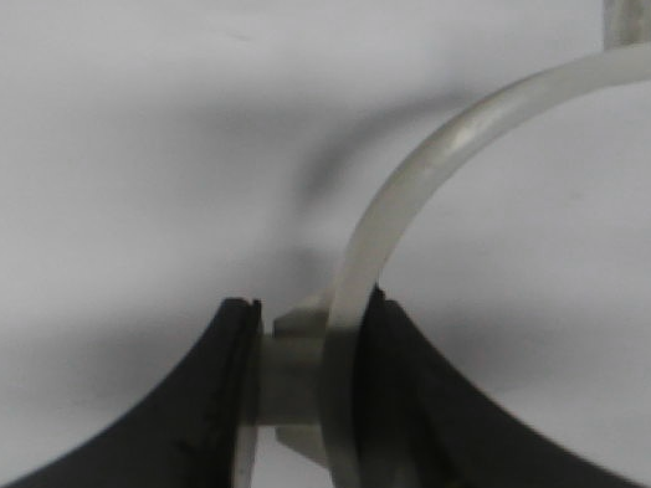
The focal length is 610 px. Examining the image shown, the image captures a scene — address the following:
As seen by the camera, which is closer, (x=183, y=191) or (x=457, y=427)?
(x=457, y=427)

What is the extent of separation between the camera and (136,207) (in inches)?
6.90

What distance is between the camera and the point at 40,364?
0.578ft

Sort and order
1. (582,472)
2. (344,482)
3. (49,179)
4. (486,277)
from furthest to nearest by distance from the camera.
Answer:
(486,277)
(49,179)
(344,482)
(582,472)

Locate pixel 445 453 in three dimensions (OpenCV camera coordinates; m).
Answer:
(0.013, 0.023, 0.071)

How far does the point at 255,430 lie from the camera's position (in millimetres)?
121

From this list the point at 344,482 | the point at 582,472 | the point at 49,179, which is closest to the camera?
the point at 582,472

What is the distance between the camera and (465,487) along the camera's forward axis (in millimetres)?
64

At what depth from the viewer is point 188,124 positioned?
175 mm

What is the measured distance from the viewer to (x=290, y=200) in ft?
0.598

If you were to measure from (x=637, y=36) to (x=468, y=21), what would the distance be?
79 millimetres

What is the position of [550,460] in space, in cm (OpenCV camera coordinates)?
(2.5, 2.4, 7.2)

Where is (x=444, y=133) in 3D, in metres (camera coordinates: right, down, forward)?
(0.022, -0.020, 0.110)

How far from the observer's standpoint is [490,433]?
0.250 feet

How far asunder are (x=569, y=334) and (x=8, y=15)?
0.192m

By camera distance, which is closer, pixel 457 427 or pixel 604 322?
pixel 457 427

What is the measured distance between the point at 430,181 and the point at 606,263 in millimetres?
116

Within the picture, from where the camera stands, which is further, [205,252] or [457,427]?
[205,252]

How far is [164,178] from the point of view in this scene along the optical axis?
0.176 m

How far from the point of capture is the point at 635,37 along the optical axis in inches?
4.49

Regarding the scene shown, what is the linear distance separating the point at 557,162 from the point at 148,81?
12.7cm

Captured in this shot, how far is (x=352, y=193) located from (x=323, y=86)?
0.109ft

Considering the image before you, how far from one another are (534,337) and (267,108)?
0.360 ft
